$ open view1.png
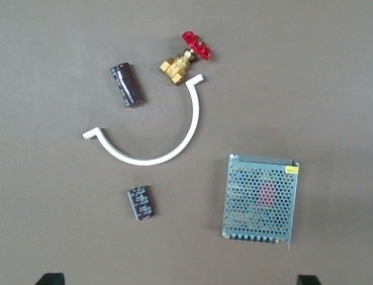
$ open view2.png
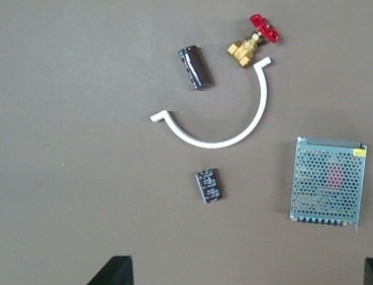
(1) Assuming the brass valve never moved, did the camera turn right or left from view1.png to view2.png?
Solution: left
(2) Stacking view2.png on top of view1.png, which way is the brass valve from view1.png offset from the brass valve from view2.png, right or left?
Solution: left
